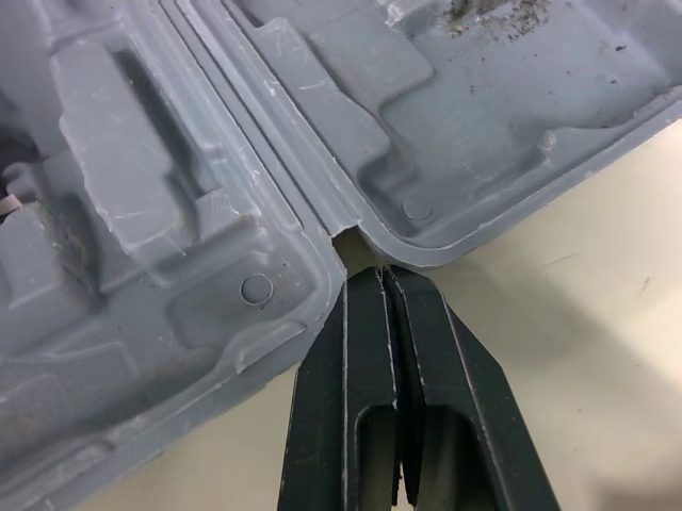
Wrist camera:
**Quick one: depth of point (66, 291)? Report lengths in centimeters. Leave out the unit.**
9.7

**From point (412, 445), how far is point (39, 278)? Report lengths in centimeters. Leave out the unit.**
9.0

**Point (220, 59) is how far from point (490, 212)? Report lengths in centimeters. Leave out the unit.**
8.1

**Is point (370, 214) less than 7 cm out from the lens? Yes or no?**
No

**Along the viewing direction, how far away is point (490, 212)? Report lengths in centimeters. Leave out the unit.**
10.2

